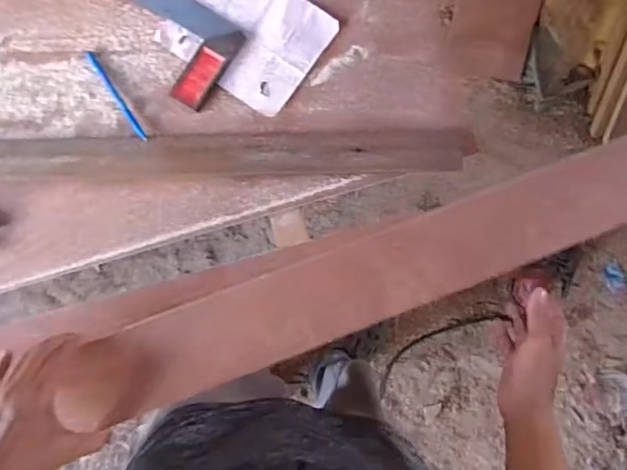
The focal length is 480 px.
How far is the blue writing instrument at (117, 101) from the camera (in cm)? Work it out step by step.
Edges: (87, 51), (144, 140)
Physical span ≈ 13.6 cm
Apparent span = √((144 - 87)² + (140 - 51)²) = 106 px
Depth = focal length × physical span / apparent span = 480 × 13.6 / 106 = 61.6 cm
